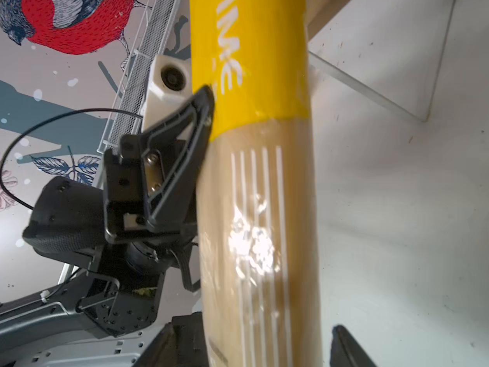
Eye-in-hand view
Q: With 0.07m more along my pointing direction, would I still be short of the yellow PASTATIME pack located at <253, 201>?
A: No.
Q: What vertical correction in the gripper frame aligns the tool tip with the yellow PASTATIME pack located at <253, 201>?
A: Up: 0.038m.
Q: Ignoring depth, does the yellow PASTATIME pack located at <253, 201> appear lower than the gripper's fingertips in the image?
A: No.
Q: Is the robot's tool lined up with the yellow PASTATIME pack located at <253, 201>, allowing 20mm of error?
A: No.
